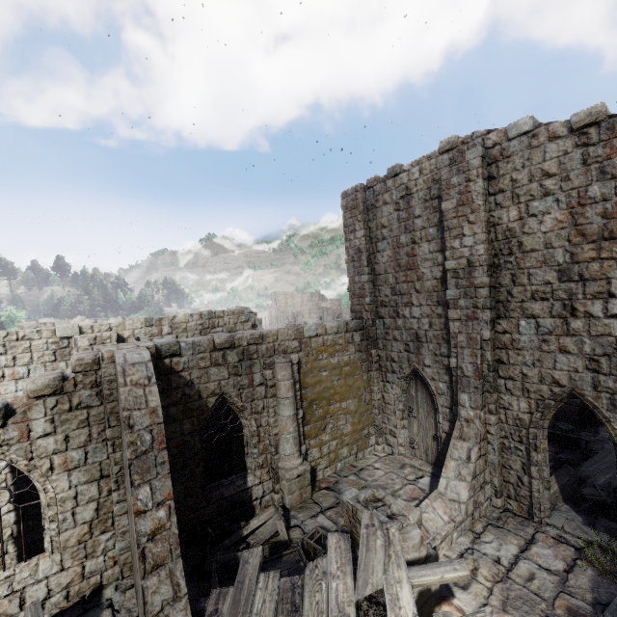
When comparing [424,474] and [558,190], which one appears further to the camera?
[424,474]

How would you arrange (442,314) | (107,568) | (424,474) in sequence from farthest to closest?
(424,474), (442,314), (107,568)

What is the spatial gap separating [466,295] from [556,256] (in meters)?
2.50

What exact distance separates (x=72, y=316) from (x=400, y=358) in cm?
8497

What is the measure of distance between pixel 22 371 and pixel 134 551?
732cm

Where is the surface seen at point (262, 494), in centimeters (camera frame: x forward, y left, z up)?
(1063, 158, -640)

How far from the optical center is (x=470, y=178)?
962cm

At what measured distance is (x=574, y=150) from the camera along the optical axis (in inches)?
311

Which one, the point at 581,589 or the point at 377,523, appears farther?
the point at 581,589

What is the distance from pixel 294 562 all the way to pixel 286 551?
34cm

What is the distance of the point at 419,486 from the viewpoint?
11195 millimetres

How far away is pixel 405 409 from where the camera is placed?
43.2 ft

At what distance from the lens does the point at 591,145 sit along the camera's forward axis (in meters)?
7.64

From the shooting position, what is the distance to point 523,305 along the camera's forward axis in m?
9.05

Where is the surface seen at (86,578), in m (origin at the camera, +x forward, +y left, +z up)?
(7.77, 5.59, -6.81)

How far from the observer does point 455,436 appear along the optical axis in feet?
32.5

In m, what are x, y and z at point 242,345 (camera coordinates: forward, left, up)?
(10.35, 2.22, -1.25)

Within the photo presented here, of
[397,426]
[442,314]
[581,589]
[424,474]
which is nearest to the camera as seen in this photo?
[581,589]

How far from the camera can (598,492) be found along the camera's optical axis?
31.2 feet

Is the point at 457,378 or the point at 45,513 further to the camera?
the point at 457,378

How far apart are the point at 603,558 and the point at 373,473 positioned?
6.59 metres

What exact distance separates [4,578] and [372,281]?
14011 mm

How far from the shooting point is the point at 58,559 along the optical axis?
7465mm
